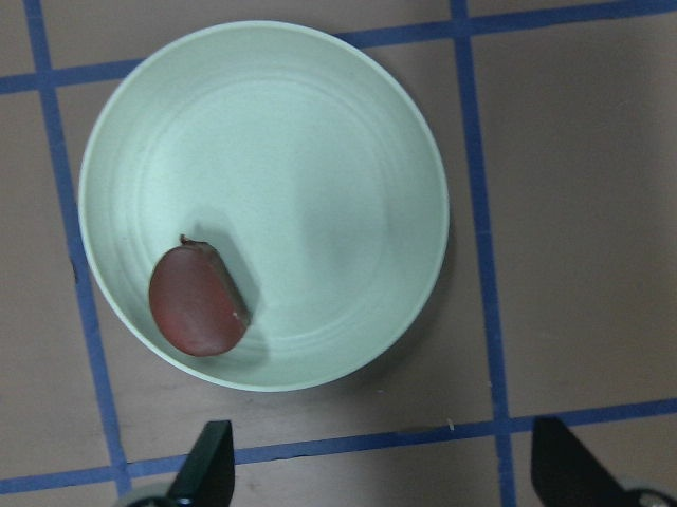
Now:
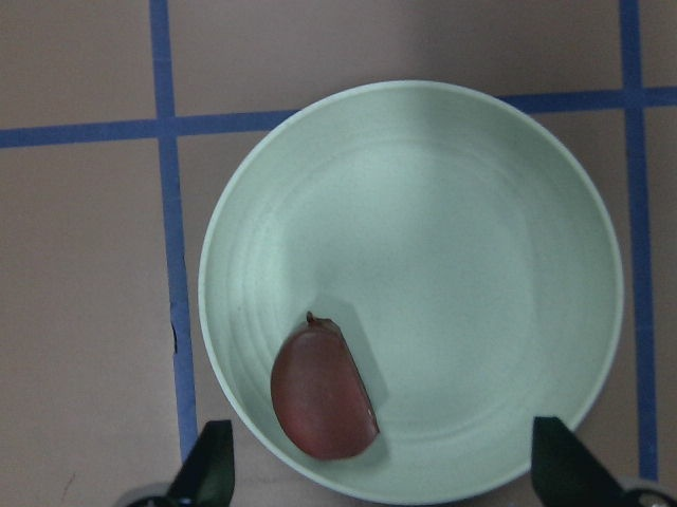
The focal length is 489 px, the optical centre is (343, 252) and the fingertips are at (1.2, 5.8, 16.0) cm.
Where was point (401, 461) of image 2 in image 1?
[278, 359]
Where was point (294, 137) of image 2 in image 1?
[154, 79]
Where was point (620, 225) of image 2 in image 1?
[456, 143]
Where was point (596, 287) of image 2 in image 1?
[429, 197]
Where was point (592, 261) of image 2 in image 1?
[424, 174]
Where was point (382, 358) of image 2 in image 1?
[257, 274]
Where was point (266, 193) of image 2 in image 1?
[136, 133]
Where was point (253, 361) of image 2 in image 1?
[141, 283]
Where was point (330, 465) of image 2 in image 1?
[212, 364]
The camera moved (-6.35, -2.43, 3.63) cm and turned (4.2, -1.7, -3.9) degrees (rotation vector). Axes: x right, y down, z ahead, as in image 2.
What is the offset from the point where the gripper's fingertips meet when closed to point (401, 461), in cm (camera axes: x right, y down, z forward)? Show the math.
Match in image 1: (278, 359)
Lens distortion: small
Corrected for the turn = (278, 359) rotated by (-4.2, 1.7, 3.9) degrees = (283, 392)
Disparity in x = 283 - 401 = -118 px
Pixels from centre = 283 - 343 = -60 px
Depth = (focal length * move right - pixels from centre * move ahead) / disparity = (489 * (-6.35) - (-60) * 3.63) / (-118) = (-3105.15 - (-217.8)) / (-118) = -2887.35 / (-118) = 24.5 cm
Right of the camera = (x - centre x) * depth / focal length = (401 - 343) * 24.5 / 489 = 2.9 cm
Down from the camera = (y - centre y) * depth / focal length = (461 - 252) * 24.5 / 489 = 10.5 cm
From the fingertips = (right, down, depth) - fingertips = (2.9, 10.5, 24.5) - (1.2, 5.8, 16.0) = (1.7, 4.7, 8.5) cm
Is that point where the fingertips would close? no
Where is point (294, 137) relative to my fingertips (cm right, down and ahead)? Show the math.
Match in image 1: (154, 79)
Lens distortion: small
Corrected for the turn = (154, 79) rotated by (-4.2, 1.7, 3.9) degrees = (185, 108)
Disparity in x = 185 - 294 = -109 px
Pixels from centre = 185 - 343 = -158 px
Depth = (focal length * move right - pixels from centre * move ahead) / disparity = (489 * (-6.35) - (-158) * 3.63) / (-109) = (-3105.15 - (-573.54)) / (-109) = -2531.61 / (-109) = 23.2 cm
Right of the camera = (x - centre x) * depth / focal length = (294 - 343) * 23.2 / 489 = -2.3 cm
Down from the camera = (y - centre y) * depth / focal length = (137 - 252) * 23.2 / 489 = -5.5 cm
From the fingertips = (right, down, depth) - fingertips = (-2.3, -5.5, 23.2) - (1.2, 5.8, 16.0) = (-3.5, -11.3, 7.2) cm
Is that point where the fingertips would close? no
